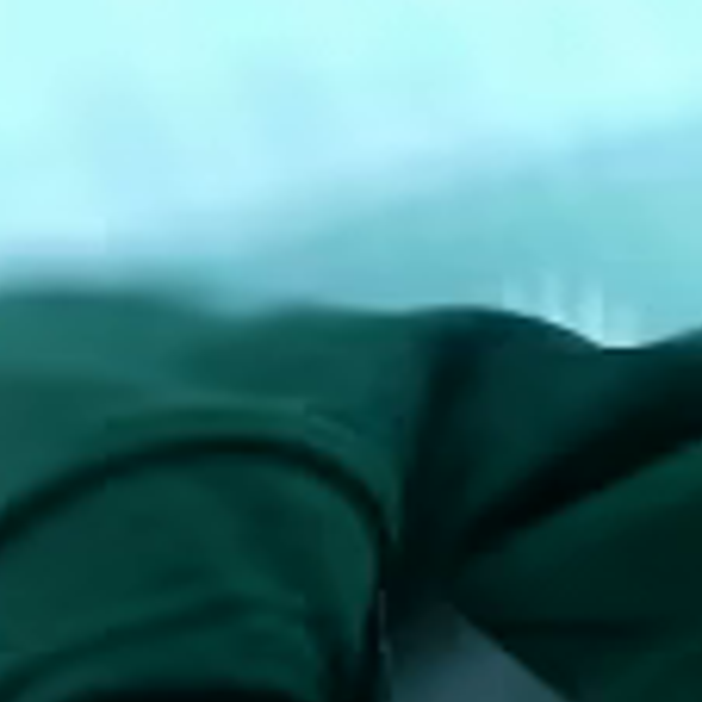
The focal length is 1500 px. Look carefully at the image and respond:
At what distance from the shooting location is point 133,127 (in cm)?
62.6

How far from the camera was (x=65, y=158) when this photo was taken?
61.0 cm

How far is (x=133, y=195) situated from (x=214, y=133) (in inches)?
1.88

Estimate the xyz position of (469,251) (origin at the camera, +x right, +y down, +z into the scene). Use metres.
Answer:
(0.051, -0.043, 0.644)

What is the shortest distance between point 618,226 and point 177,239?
20.8 centimetres

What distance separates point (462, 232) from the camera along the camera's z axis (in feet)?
2.121

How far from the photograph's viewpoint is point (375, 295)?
2.048 ft

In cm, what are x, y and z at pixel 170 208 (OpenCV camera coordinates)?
(-7.3, -5.8, 60.9)

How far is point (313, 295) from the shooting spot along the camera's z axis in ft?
2.019

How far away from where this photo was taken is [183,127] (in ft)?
2.076

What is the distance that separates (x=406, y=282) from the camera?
630 millimetres

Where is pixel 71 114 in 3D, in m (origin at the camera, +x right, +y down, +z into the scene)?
(-0.115, -0.097, 0.618)

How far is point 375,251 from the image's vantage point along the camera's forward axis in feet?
2.069

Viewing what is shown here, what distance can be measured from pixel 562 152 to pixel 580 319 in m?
0.085

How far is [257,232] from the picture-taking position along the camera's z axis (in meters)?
0.617
